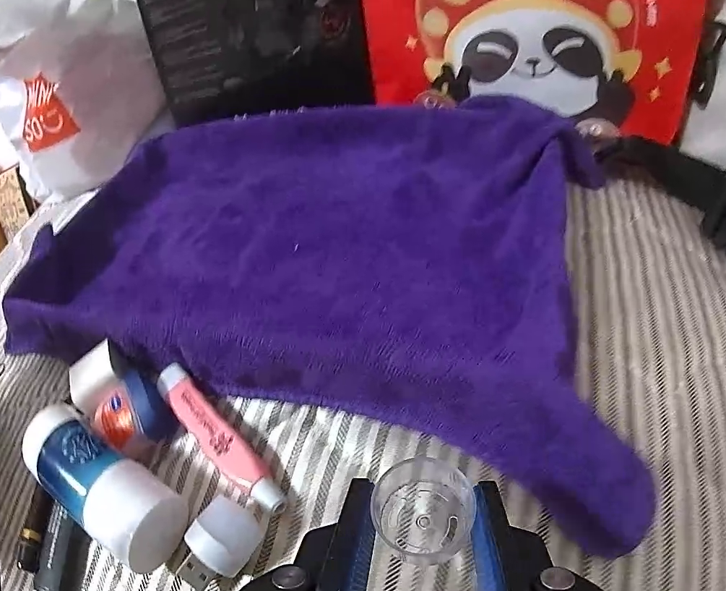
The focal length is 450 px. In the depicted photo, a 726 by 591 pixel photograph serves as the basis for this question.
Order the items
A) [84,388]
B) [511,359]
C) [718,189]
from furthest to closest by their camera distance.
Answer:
[718,189] → [84,388] → [511,359]

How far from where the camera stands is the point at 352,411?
0.17 metres

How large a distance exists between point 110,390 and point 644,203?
32.3 centimetres

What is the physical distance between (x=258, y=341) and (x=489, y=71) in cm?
23.7

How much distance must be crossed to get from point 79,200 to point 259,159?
24.8 centimetres

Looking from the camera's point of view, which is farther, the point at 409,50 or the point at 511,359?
the point at 409,50

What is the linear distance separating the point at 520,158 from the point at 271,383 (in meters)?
0.19

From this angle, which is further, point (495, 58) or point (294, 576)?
point (495, 58)

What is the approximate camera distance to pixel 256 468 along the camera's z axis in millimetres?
151

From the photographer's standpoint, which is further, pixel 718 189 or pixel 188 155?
pixel 188 155

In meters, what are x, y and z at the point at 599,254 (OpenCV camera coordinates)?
(0.126, -0.027, 0.215)

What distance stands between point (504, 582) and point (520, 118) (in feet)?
0.85

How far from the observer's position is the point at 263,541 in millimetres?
141

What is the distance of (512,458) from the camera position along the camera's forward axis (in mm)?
134

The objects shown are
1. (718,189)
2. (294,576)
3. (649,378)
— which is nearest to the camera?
(294,576)

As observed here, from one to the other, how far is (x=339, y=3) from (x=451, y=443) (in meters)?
0.31

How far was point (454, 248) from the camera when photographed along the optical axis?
0.733 ft

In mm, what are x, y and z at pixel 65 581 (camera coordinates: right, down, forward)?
(-136, 111, 131)

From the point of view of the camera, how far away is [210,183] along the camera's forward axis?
0.33m

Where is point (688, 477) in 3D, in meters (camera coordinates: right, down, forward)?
(0.122, 0.064, 0.124)

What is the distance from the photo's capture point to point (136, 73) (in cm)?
35.5

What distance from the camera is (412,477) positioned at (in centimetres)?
13.7

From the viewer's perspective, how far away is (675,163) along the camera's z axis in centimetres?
23.8
